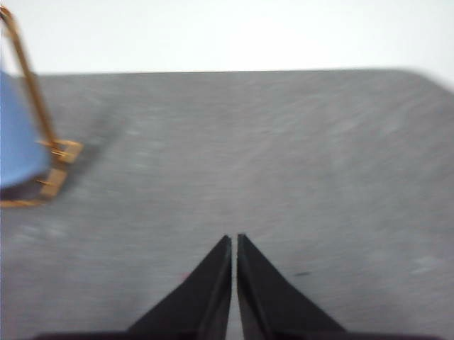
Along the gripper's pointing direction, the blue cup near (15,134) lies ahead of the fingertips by 7 in.
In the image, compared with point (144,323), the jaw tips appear higher.
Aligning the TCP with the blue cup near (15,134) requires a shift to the left.
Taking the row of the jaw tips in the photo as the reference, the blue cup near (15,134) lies above it.
